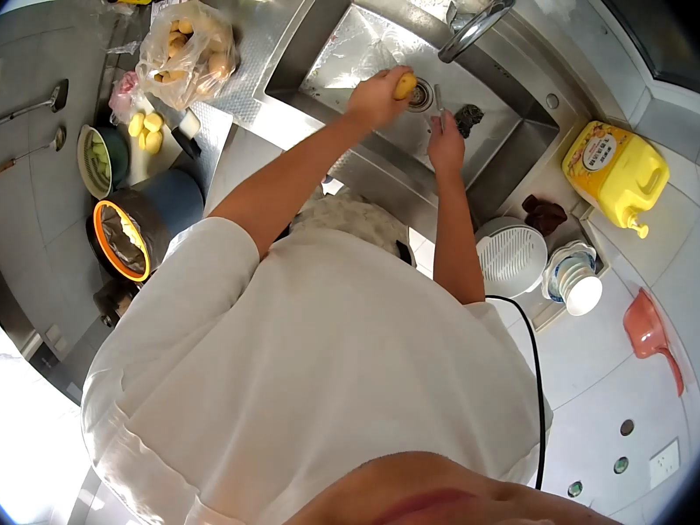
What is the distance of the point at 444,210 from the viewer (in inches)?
19.13

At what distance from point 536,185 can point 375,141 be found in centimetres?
45.6

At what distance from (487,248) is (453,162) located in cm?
28.3

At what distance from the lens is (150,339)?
15.7cm

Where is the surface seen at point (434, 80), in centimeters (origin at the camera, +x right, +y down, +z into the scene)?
(24.5, -50.6, 60.2)

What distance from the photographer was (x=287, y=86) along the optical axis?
588 mm

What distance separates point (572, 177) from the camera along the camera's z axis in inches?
17.48

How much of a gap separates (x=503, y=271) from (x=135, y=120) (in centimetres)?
115.2

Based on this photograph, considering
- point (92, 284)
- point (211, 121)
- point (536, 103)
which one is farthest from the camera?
point (92, 284)

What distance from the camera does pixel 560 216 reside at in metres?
0.530

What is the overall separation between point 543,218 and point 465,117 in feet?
1.127

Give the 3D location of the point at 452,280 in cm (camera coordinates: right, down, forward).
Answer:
(18.4, 3.2, 46.1)

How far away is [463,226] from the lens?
469mm

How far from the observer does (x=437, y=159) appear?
478 mm

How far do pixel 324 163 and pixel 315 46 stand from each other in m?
0.462

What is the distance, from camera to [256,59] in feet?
1.524

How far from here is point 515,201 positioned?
578mm

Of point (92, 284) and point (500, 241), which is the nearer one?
point (500, 241)

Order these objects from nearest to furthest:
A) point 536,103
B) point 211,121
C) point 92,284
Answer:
point 536,103 < point 211,121 < point 92,284

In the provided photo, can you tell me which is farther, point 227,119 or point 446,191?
point 227,119

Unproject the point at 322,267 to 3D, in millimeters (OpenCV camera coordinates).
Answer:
(-34, 6, 331)

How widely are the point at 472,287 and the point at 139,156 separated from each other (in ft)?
3.241

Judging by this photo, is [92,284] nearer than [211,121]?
No
